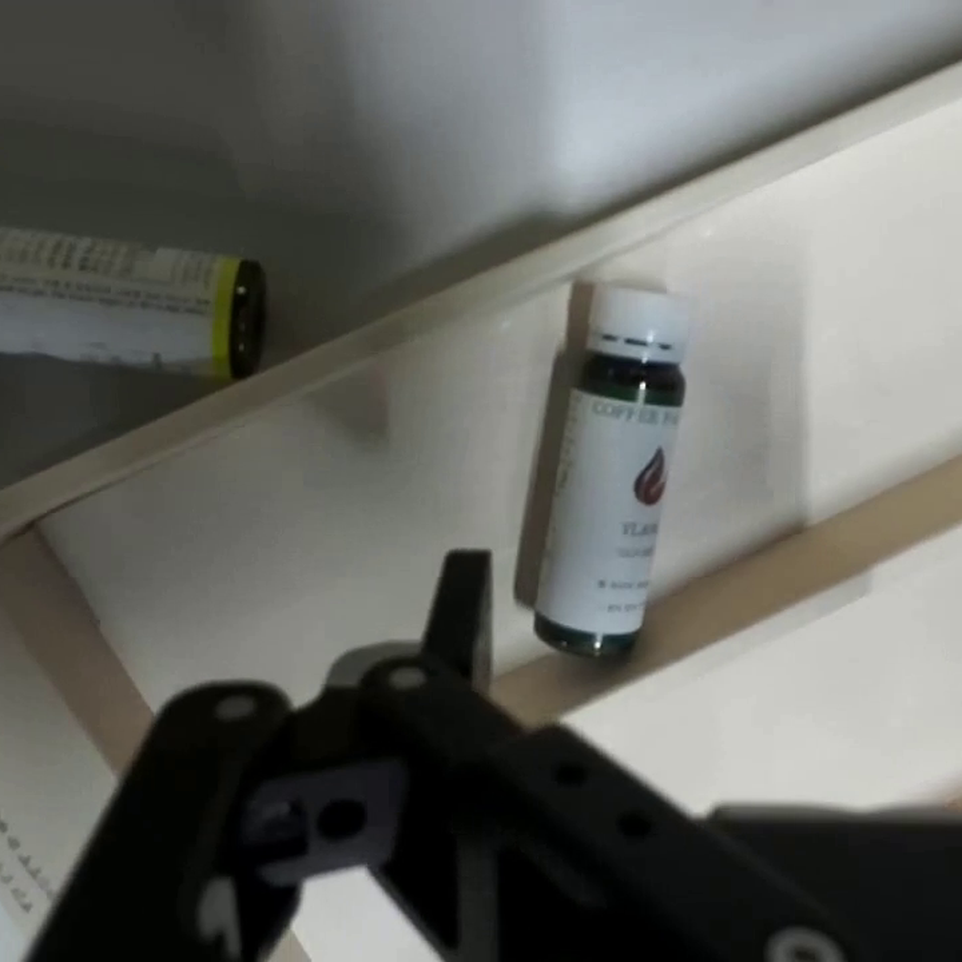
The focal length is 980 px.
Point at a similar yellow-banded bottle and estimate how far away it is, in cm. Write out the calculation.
Position in the image: (71, 297)
Opposite edges: (21, 354), (37, 230)
Size in the image = sqrt((37 - 21)**2 + (354 - 230)**2) = 125 px
Actual size ~ 2.3 cm
Distance from the camera = focal length * actual size / size in the image = 980 * 2.3 / 125 = 18.0 cm
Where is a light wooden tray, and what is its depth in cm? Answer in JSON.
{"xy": [946, 246], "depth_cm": 21.8}
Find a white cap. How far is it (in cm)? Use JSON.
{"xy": [639, 324], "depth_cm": 20.4}
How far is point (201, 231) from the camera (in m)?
0.200
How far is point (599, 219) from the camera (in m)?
0.212
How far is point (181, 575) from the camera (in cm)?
21.1
